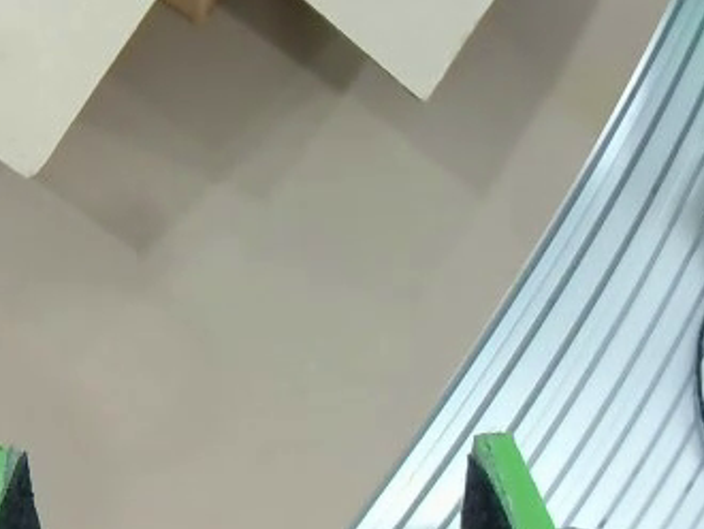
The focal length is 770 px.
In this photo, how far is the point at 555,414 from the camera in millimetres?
585

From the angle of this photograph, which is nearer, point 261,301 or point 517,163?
point 261,301

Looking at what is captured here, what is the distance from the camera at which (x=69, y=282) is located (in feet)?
1.239

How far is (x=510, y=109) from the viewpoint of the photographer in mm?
438

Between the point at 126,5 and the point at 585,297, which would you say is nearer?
the point at 126,5

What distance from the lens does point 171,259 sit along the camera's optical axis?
0.390 m

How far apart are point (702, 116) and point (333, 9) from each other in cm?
46.3

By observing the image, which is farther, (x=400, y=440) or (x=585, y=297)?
(x=585, y=297)

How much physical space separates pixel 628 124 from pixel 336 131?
12.79 inches

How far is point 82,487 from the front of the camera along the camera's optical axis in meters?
0.372

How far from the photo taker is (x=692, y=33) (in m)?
0.651

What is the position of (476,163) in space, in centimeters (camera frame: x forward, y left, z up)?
(43.1, -7.1, 5.6)

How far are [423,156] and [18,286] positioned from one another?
0.749 ft

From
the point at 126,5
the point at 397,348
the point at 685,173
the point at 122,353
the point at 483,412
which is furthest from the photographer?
the point at 685,173

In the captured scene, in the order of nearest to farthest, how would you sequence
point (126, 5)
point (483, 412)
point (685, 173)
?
point (126, 5) → point (483, 412) → point (685, 173)

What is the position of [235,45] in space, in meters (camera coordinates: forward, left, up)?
(0.405, 0.061, 0.119)

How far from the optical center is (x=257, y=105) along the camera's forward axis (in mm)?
406

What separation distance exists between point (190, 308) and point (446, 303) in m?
0.138

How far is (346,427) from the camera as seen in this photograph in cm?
40.4

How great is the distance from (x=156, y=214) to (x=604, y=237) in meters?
0.376

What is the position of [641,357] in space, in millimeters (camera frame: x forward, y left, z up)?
(608, -240, -76)

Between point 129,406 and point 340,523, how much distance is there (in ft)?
0.421

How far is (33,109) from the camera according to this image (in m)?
0.306
